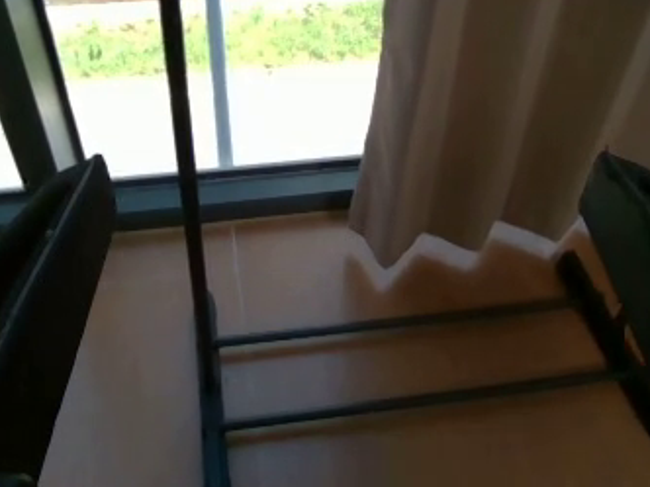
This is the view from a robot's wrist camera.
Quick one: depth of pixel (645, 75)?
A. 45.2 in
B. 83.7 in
A
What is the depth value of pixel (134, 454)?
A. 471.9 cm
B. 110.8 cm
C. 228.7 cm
B
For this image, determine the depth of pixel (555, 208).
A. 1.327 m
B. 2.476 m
A
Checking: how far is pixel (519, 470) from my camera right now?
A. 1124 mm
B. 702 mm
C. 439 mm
A
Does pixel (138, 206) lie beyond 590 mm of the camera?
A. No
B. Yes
B
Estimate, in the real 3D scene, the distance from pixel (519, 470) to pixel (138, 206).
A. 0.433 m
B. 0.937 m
B
